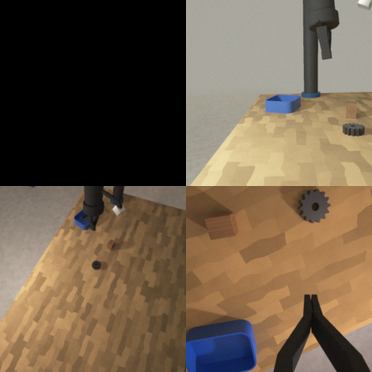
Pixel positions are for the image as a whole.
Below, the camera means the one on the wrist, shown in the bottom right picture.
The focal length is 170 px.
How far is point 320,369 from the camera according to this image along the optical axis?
4.563ft

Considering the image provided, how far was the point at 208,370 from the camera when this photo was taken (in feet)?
1.25

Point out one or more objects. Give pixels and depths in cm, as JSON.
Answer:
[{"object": "gear", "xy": [319, 204], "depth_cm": 27.5}, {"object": "tray", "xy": [220, 349], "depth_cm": 38.4}, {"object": "block", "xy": [221, 226], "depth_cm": 24.6}]

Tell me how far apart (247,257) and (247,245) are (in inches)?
0.85

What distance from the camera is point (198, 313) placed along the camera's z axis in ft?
1.14

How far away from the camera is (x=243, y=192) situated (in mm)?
273

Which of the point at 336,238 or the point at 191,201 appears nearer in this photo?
the point at 191,201

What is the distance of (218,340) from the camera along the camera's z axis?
1.230ft

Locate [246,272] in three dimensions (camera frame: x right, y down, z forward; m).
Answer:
(-0.060, -0.012, 0.325)

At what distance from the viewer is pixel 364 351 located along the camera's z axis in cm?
137.2

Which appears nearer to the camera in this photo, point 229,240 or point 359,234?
point 229,240

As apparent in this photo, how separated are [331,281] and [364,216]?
137mm

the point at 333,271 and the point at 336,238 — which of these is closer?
the point at 336,238

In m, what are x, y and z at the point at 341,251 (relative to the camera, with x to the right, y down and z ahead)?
(0.123, -0.054, 0.330)

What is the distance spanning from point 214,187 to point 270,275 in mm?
167

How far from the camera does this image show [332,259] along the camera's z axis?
33.5 centimetres

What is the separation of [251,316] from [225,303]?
58 mm

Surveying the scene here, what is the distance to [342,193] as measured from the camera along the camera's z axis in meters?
0.29
